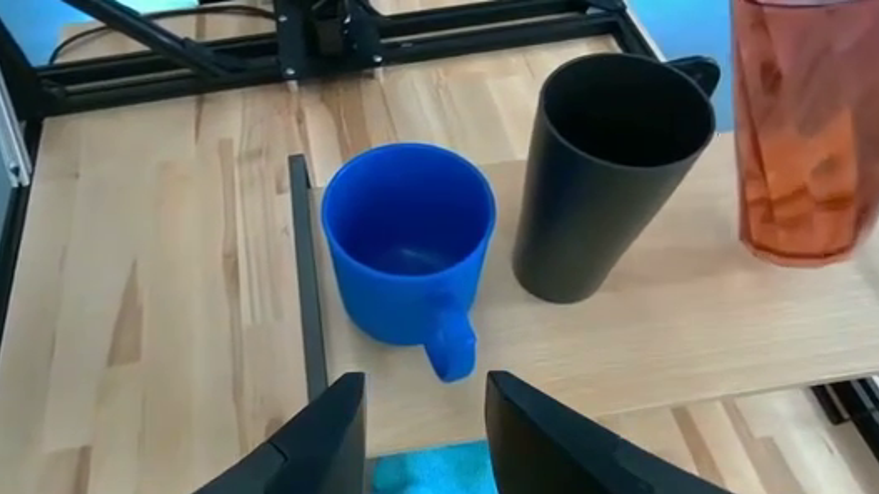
The longest side of the black cup at x=624, y=124 is approximately 13 cm.
The width of the black cup at x=624, y=124 is 7 cm.
